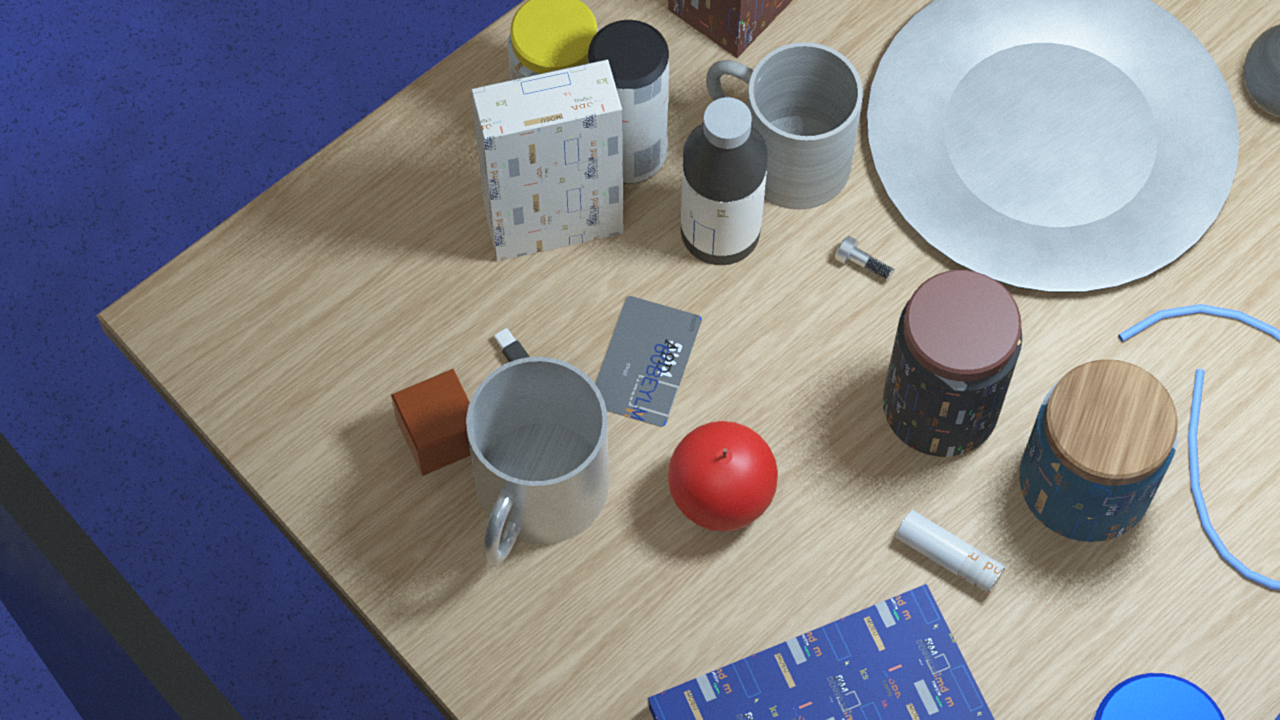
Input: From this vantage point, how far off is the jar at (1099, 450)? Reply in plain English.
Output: 1.54 meters, roughly.
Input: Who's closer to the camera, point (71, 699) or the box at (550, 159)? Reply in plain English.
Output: The box at (550, 159) is closest.
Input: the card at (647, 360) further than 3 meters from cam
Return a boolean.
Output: False
